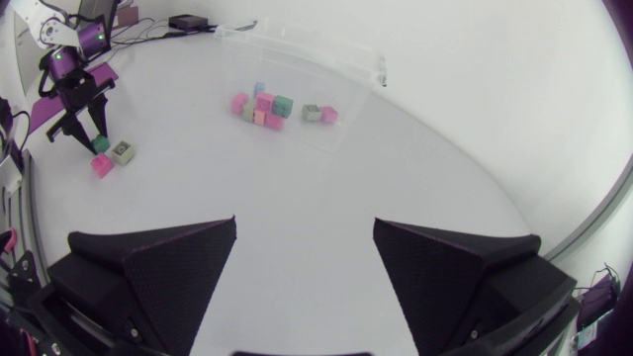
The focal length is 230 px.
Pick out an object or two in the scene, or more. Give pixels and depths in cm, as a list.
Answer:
- container (348, 65): 28.2 cm

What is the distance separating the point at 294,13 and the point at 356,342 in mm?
894

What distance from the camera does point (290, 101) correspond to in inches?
14.18

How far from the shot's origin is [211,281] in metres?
0.075

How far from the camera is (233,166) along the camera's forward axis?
33.9 cm

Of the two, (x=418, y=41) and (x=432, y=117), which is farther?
(x=432, y=117)

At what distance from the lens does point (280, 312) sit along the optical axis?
20.9 centimetres

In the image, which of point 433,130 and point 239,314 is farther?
point 433,130

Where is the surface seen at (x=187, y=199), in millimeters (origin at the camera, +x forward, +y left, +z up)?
(277, 165, -45)

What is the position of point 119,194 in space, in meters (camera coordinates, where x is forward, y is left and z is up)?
(0.244, 0.277, -0.041)

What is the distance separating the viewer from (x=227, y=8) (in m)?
0.799

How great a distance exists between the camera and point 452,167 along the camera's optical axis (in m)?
0.501

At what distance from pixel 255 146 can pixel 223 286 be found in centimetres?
23.7

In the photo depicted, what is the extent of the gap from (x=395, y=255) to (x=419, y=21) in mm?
656

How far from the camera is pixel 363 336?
0.204 meters

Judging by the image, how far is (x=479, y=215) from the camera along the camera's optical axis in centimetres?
40.2

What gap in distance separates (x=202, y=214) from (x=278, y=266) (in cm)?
12.0

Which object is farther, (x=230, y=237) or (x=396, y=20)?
(x=396, y=20)
